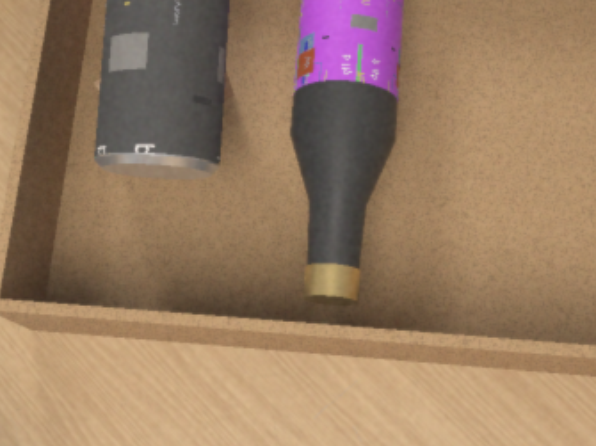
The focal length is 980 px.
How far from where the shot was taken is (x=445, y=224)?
568 millimetres

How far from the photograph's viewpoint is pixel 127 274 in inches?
22.51

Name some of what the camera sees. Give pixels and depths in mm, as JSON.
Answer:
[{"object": "can", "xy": [164, 57], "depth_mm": 485}]

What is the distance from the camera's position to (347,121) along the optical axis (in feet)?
1.72

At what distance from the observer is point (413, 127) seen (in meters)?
0.58

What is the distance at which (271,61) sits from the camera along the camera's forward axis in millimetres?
600

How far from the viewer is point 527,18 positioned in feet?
1.96

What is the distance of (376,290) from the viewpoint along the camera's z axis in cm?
56.1
